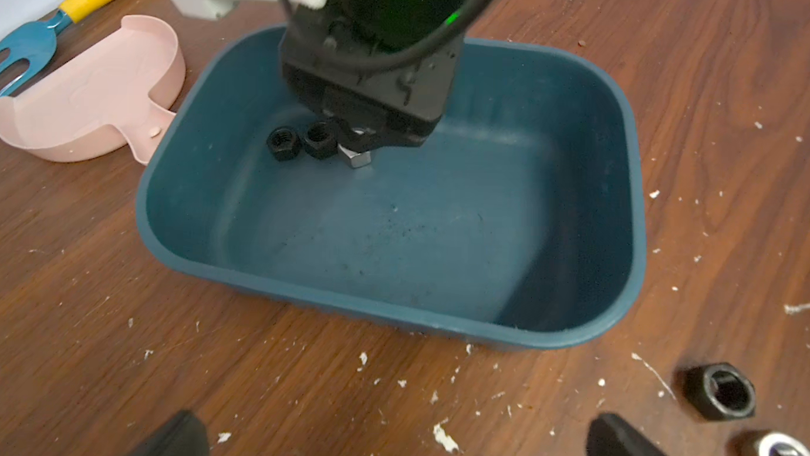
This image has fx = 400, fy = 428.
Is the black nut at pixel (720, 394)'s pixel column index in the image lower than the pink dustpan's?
no
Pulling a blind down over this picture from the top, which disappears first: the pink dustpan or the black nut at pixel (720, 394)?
the pink dustpan
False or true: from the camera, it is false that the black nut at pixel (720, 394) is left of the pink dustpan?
true
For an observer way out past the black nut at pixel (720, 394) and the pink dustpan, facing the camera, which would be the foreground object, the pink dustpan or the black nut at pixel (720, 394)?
the pink dustpan
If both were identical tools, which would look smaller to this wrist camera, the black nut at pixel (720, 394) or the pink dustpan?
the pink dustpan
